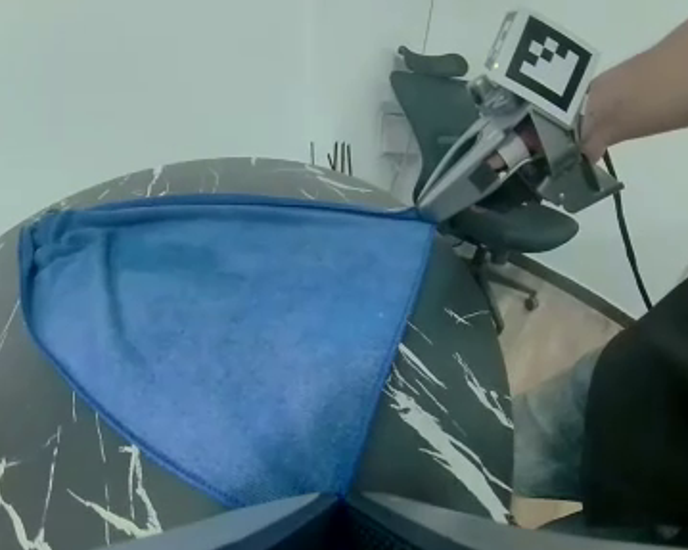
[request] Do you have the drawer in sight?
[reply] No.
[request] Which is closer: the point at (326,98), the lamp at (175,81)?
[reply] Lamp not found.
